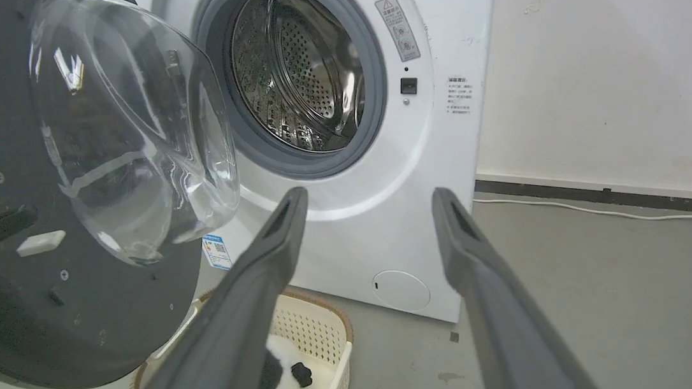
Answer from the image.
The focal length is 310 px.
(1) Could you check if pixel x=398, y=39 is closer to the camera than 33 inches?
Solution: yes
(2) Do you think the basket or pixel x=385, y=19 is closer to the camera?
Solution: pixel x=385, y=19
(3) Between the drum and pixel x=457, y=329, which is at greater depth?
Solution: the drum
